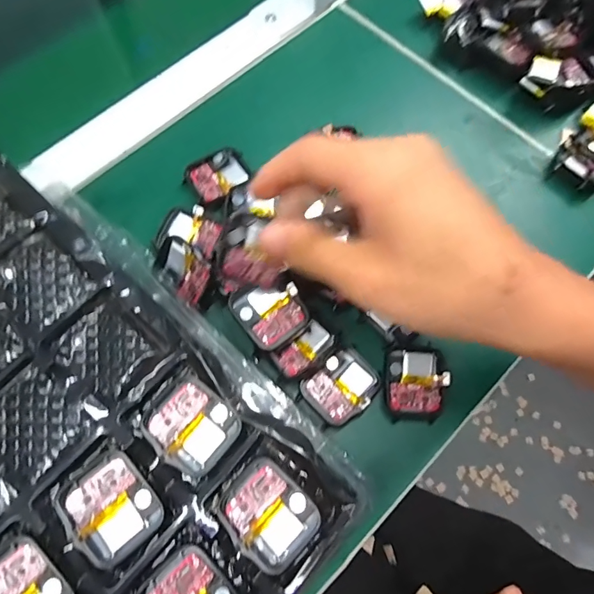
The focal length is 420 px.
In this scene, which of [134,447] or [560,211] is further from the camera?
[560,211]

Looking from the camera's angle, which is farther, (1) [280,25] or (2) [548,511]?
(2) [548,511]

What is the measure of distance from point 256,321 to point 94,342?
88mm

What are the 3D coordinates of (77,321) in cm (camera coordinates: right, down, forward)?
(-11.3, 1.3, 21.5)

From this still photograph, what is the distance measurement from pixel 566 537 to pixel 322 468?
944 mm

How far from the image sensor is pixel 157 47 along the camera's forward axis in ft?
3.780

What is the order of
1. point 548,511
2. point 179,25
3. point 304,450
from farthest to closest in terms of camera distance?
point 179,25 > point 548,511 > point 304,450

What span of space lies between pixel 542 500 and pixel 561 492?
4.7cm

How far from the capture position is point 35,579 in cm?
16.8

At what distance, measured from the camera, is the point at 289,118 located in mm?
361

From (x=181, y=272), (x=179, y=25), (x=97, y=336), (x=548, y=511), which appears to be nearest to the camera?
(x=97, y=336)

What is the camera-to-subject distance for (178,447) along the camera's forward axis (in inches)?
7.73

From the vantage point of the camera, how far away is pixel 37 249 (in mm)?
227

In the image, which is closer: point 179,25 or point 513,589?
point 513,589

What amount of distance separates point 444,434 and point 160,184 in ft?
0.870

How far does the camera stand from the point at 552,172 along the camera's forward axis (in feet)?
1.032

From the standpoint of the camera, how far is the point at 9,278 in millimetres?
221

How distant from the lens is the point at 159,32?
1.140m

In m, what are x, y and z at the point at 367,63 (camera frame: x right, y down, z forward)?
(0.057, -0.188, 0.354)

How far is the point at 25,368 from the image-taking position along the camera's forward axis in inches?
8.14

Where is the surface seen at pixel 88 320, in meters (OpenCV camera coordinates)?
(-0.109, 0.013, 0.217)

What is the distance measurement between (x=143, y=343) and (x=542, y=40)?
36.2cm

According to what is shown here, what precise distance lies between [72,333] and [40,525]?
0.291ft
